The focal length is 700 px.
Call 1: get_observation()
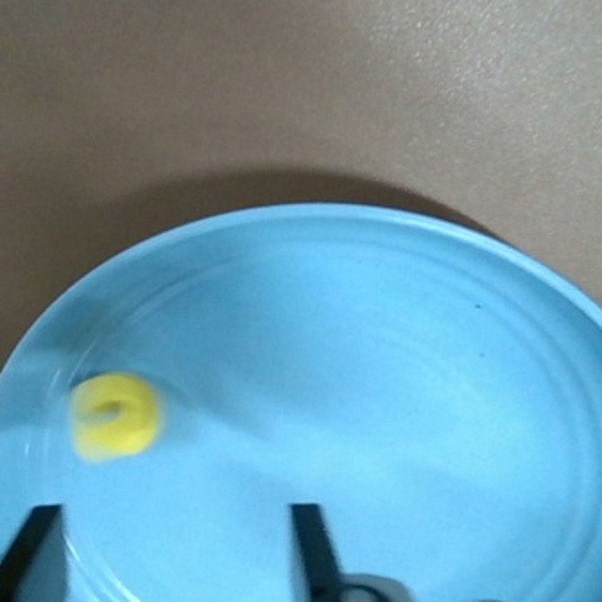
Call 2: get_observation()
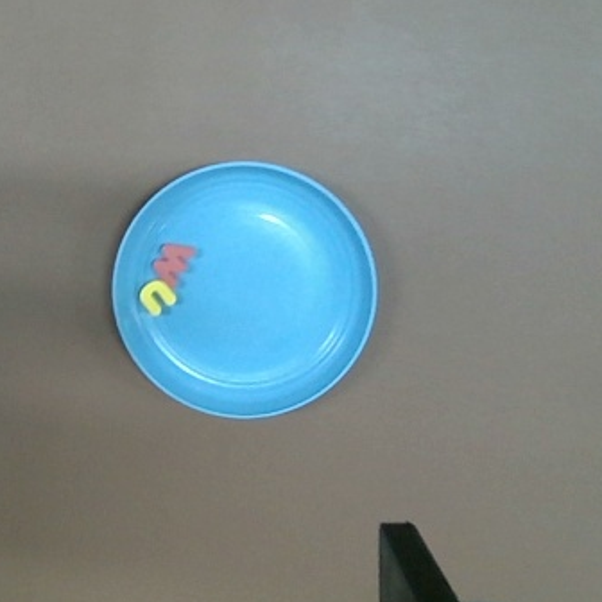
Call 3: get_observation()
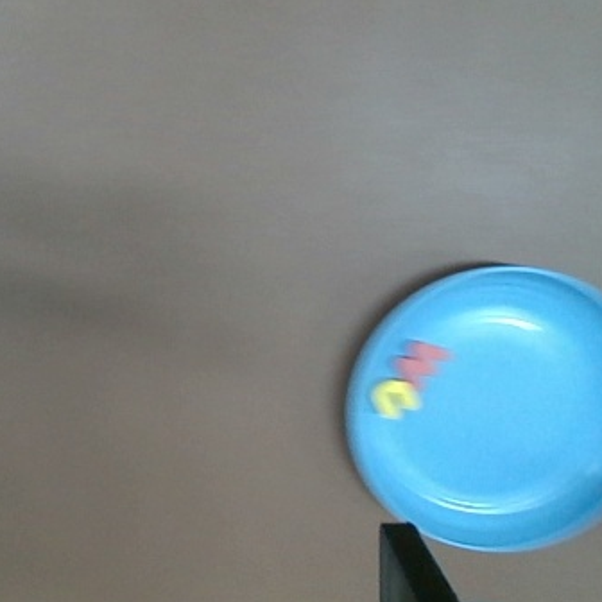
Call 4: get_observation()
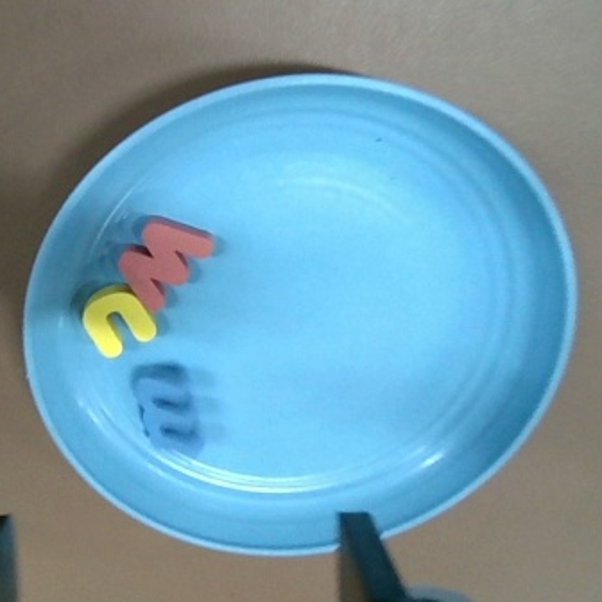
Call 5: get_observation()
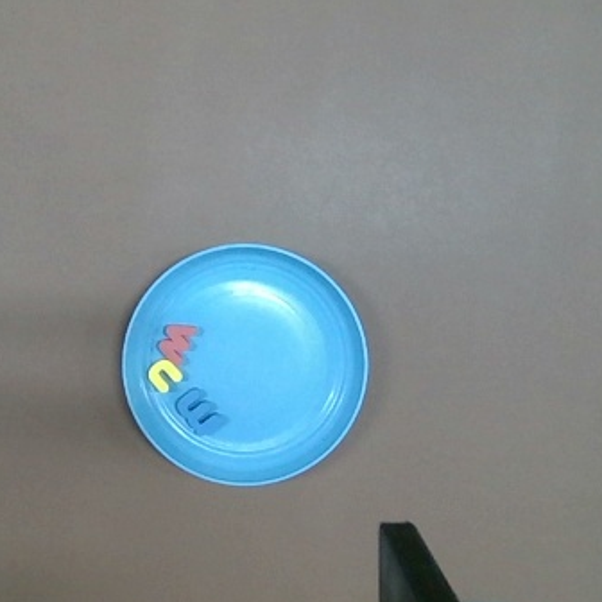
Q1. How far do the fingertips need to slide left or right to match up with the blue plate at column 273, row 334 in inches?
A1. 2.2 inches to the right

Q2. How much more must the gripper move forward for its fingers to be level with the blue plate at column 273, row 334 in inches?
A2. About 16.1 inches

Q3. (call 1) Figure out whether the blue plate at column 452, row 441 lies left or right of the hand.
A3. Right

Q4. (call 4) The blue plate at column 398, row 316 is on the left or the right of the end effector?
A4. Right

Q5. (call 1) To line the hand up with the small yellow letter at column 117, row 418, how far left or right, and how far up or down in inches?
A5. 0.8 inches to the left, 0.6 inches up

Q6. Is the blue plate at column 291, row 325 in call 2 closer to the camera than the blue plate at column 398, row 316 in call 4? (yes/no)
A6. No

